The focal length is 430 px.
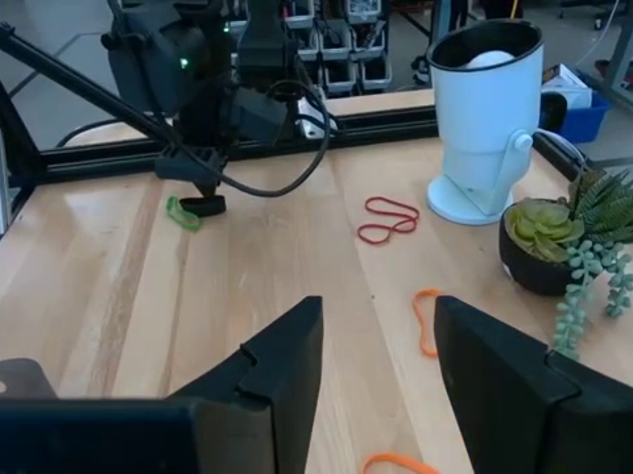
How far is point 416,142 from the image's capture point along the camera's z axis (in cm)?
64.1

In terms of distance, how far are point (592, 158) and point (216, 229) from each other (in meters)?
2.255

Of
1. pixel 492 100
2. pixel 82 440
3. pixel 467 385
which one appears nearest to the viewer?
pixel 82 440

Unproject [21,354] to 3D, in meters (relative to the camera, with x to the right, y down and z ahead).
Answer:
(-0.264, 0.106, 0.391)

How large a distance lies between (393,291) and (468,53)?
254 millimetres

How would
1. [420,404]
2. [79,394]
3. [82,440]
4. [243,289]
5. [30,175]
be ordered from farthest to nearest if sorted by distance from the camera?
[30,175] > [243,289] > [79,394] > [420,404] > [82,440]

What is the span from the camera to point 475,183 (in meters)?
0.470

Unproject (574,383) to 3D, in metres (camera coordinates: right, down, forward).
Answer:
(0.038, 0.022, 0.060)

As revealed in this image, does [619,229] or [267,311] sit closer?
[619,229]

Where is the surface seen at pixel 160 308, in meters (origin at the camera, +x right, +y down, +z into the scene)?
(-0.153, 0.070, 0.424)

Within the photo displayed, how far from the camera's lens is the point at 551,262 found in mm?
354

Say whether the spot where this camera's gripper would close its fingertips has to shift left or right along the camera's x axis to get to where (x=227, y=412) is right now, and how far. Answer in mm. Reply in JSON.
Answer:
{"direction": "left", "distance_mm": 24}

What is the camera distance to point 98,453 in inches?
1.45

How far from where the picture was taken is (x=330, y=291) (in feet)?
1.390

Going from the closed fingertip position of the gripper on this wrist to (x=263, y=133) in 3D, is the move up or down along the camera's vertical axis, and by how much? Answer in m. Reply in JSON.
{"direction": "up", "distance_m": 0.125}

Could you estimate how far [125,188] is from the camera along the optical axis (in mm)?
598

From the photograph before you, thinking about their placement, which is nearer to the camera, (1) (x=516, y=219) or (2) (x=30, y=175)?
(1) (x=516, y=219)

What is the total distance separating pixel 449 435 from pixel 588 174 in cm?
25.6

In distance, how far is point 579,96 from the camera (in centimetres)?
214.0

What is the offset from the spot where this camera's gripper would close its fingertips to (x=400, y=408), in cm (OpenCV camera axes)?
(4.9, 11.3, 21.5)

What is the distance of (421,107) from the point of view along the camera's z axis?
0.693m

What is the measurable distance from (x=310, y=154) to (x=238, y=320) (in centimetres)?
31.2

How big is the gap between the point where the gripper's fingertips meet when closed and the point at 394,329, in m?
0.287

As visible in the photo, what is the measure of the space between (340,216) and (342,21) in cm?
184.6

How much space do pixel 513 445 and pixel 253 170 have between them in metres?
0.573

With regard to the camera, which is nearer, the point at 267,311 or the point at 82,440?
the point at 82,440

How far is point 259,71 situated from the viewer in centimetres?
55.2
